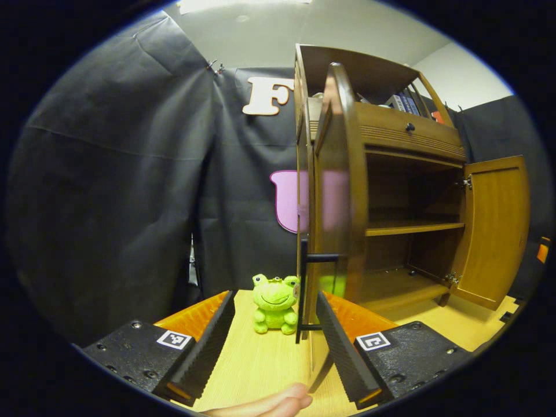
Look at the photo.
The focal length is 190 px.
Query: Check which of the spot at pixel 423,147 and the spot at pixel 186,326 is farther from the camera. Use a full sentence.
Result: Comparing the spot at pixel 186,326 and the spot at pixel 423,147, the more distant object is the spot at pixel 423,147.
Query: From this vantage point, how far off is the spot at pixel 202,243, in inches? Use a full sentence.
Result: Relative to the camera, the spot at pixel 202,243 sits at a depth of 26.4 inches.
Query: In the actual world, the spot at pixel 186,326 is how far from the spot at pixel 423,147, in inches? Use a full sentence.
Result: The spot at pixel 423,147 lies at a distance from the spot at pixel 186,326 of about 17.4 inches.
Query: What's the camera's distance to the spot at pixel 266,167, in inches? Use a full sentence.
Result: From the viewpoint of this photo, the spot at pixel 266,167 is 26.3 inches away.
Query: At what distance from the camera does the spot at pixel 209,218 appear, in inches? Use a full sentence.
Result: Seen from the camera, the spot at pixel 209,218 lies at a depth of 26.2 inches.
Query: What is the Euclidean distance between the spot at pixel 206,145 and the spot at pixel 202,243, in inches? Use a full sentence.
Result: The straight-line distance between the spot at pixel 206,145 and the spot at pixel 202,243 is 17.4 inches.
Query: Give me the range from the camera to the spot at pixel 206,145. Use inches. Use a full sentence.
Result: The picture puts the spot at pixel 206,145 at a depth of 25.9 inches.
